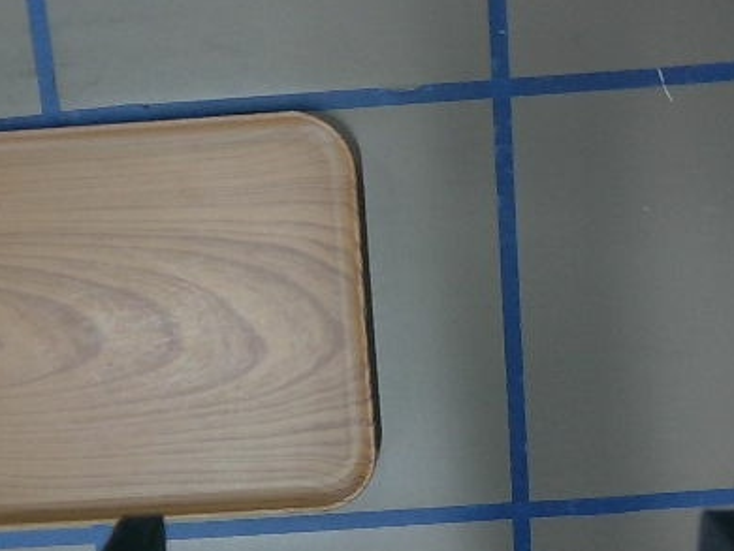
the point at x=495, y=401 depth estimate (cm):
49.6
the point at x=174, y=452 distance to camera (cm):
50.1
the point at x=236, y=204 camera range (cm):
47.0
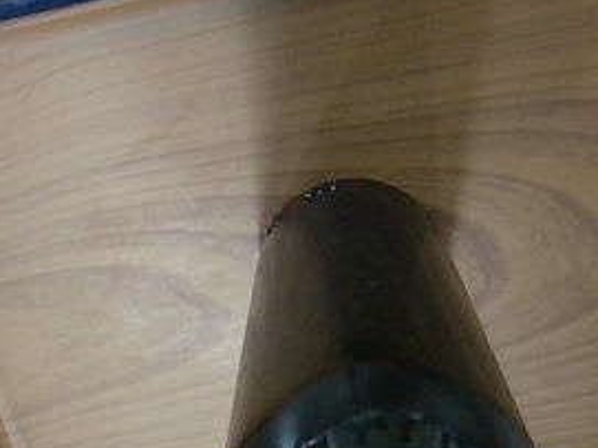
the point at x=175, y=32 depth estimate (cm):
33.1
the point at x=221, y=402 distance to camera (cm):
38.0
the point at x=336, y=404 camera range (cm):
20.8
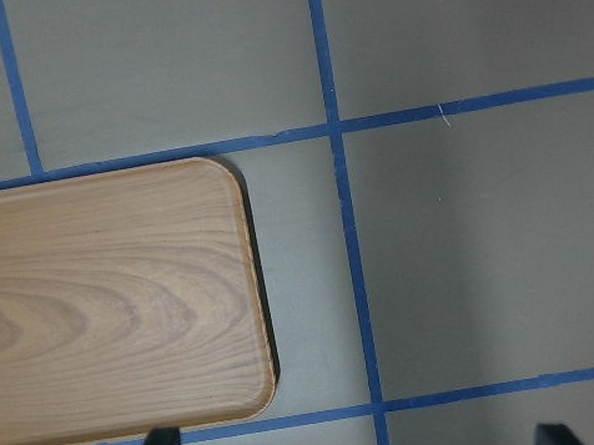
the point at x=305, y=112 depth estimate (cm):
45.7
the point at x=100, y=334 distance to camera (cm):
48.7
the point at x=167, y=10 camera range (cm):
45.0
